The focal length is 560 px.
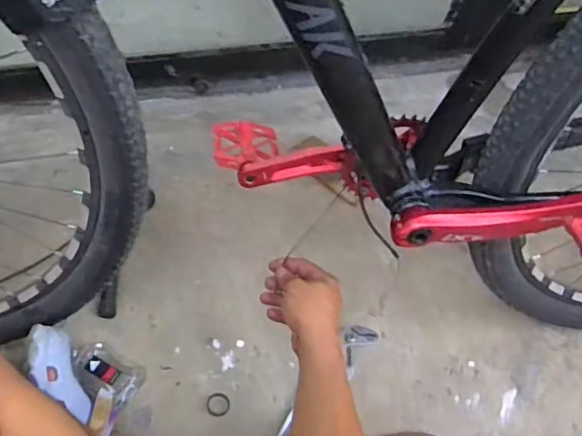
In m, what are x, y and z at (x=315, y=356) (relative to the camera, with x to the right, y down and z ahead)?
(0.025, 0.150, 0.590)

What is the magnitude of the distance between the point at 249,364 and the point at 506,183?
0.434 m

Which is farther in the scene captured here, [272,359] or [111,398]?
[272,359]

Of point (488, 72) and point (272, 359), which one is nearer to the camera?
point (488, 72)

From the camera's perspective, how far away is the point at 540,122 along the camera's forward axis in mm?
597

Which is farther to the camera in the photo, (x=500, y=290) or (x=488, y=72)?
(x=500, y=290)

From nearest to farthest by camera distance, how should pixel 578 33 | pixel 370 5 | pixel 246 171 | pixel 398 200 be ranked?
pixel 578 33
pixel 398 200
pixel 246 171
pixel 370 5

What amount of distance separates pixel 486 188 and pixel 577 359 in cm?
43.1

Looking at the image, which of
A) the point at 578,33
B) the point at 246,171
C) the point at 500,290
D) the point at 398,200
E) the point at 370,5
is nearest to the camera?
the point at 578,33

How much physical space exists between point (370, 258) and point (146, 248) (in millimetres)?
395

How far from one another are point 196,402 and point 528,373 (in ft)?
1.693

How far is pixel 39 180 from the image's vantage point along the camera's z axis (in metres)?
0.966

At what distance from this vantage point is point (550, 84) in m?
0.573

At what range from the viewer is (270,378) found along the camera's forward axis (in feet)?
2.676

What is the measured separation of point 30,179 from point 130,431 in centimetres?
49.9

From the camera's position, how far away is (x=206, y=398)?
2.582 feet

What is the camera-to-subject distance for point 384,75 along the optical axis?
51.92 inches

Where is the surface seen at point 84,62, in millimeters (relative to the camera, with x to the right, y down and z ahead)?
(-176, -130, 469)

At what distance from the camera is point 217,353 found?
2.723 ft

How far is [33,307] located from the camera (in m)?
0.730

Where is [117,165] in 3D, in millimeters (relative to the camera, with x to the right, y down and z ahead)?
(-175, -51, 550)

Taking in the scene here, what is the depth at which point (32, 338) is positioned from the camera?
0.681 metres

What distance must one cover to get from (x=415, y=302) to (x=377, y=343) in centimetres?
10.8
